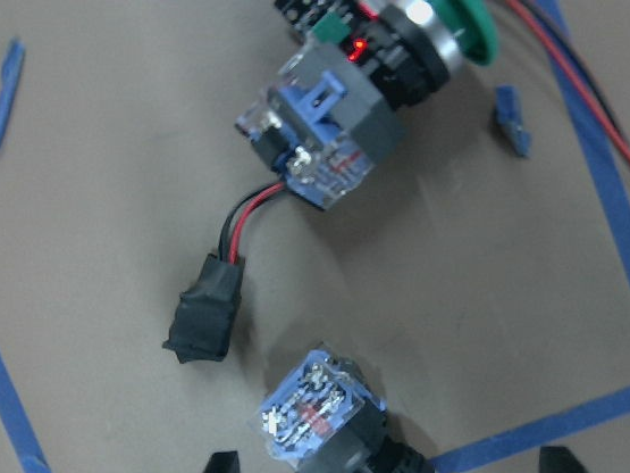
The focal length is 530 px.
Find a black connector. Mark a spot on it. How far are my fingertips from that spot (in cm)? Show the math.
Where the fingertips would meet: pixel (385, 463), depth ≈ 16.0 cm
Black connector: pixel (201, 329), depth ≈ 18.2 cm
Forward = object depth - fingertip depth = 18.2 - 16.0 = 2.2 cm
Right of the fingertips ≈ -6.2 cm
Down from the fingertips ≈ -3.9 cm
Distance = sqrt(forward^2 + right^2 + down^2) = sqrt(2.2^2 + (-6.2)^2 + (-3.9)^2) = 7.6 cm
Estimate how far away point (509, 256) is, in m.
0.196
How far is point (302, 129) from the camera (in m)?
0.156
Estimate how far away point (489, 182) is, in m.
0.194
